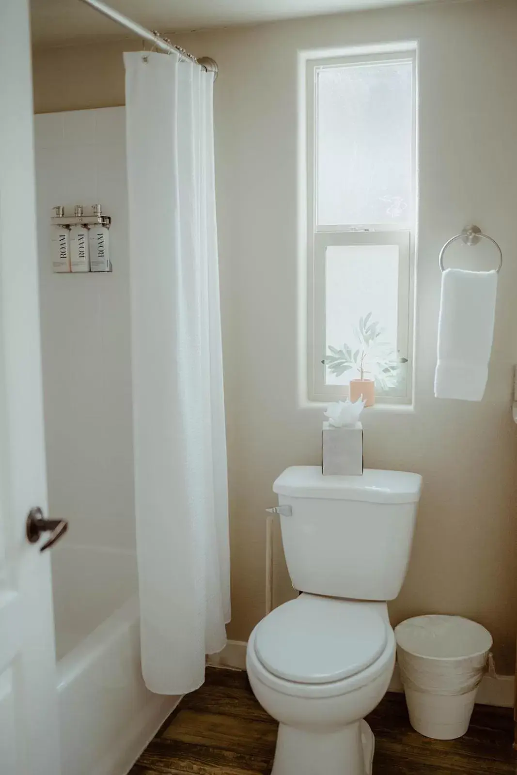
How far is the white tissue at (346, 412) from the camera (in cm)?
208.8
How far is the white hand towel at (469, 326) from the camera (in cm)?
199.4
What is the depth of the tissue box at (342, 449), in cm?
209.8
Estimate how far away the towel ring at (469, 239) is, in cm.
208.2
